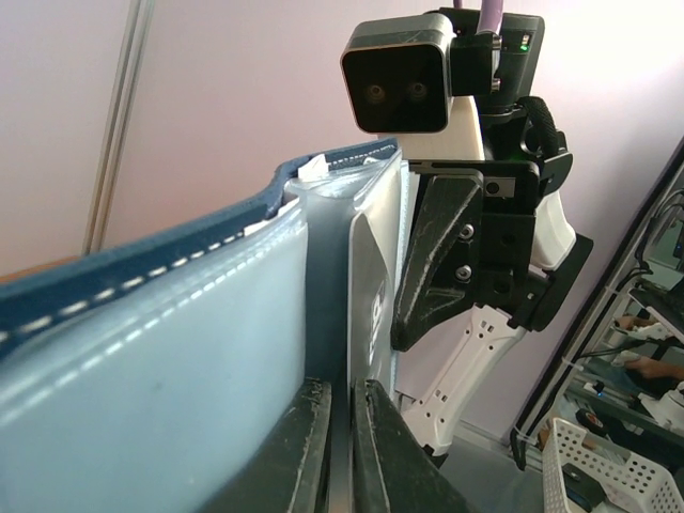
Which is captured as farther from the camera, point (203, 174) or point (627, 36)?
point (203, 174)

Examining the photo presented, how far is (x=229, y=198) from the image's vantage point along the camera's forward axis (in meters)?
0.86

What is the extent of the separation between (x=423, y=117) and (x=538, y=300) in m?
0.38

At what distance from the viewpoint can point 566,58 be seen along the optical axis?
0.68 meters

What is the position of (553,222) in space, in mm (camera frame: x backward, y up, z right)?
(-408, 30, 210)

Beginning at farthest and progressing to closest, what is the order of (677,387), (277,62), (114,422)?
(677,387), (277,62), (114,422)

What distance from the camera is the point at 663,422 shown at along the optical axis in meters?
1.17

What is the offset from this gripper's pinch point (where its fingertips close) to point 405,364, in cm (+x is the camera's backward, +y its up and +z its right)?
(-77.7, -19.9, 13.9)

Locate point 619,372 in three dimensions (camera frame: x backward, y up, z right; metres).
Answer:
(-1.376, -0.395, 0.932)

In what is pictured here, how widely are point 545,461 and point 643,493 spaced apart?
19.3 centimetres

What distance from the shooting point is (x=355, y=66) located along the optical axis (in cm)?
17.0

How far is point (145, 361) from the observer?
0.05 metres

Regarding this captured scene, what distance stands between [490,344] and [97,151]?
2.755 ft

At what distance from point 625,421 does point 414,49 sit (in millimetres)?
1386

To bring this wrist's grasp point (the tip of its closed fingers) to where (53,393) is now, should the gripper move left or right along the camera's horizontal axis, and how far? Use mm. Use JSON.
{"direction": "left", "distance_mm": 31}

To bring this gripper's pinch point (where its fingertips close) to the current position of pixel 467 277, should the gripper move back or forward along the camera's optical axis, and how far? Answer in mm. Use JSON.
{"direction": "forward", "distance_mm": 95}

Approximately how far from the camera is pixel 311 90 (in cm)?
78.2

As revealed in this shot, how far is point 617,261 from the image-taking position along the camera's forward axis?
28.11 inches

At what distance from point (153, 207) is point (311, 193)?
0.92 meters

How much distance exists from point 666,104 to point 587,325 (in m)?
0.38

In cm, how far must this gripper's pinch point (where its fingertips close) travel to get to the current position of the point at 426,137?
14.0

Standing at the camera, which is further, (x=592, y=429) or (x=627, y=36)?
(x=592, y=429)

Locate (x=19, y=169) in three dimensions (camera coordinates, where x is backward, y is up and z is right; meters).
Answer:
(-0.717, 0.145, -0.552)

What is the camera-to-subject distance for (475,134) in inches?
7.75

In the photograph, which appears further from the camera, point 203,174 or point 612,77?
point 203,174

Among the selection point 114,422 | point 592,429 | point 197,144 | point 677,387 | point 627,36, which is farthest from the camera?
point 677,387

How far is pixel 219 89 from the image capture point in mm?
819
